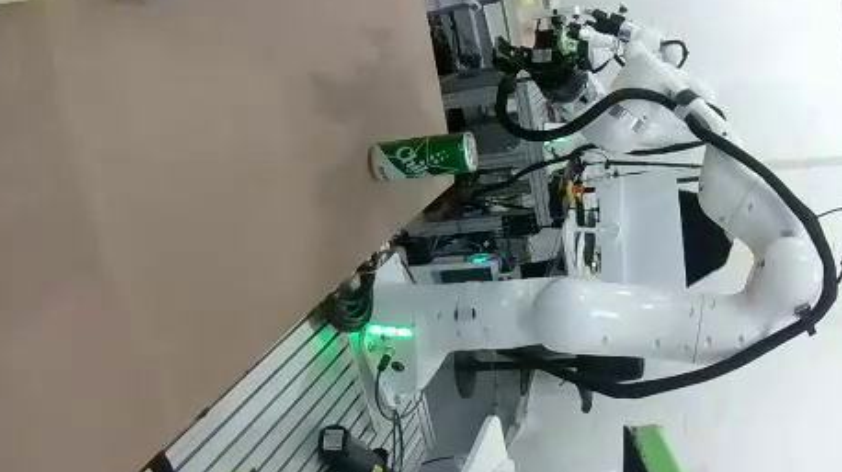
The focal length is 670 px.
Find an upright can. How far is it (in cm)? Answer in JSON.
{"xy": [425, 153], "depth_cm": 82.7}
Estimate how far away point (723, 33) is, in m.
3.264
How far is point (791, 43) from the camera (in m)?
3.096
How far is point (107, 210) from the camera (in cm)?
44.9
